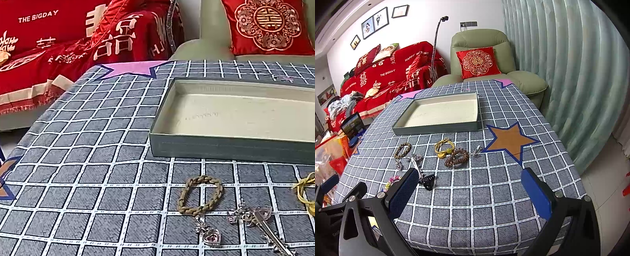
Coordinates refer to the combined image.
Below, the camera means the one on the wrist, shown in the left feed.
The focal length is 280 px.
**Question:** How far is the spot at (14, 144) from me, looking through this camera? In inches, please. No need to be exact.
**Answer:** 59 in

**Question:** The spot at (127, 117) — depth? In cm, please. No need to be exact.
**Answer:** 48 cm

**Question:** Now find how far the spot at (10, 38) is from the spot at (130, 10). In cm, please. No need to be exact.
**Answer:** 100 cm

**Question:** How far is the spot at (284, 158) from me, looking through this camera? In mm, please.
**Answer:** 332 mm

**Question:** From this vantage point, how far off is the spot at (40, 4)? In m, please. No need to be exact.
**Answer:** 1.67 m

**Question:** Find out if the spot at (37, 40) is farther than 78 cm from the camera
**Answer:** yes

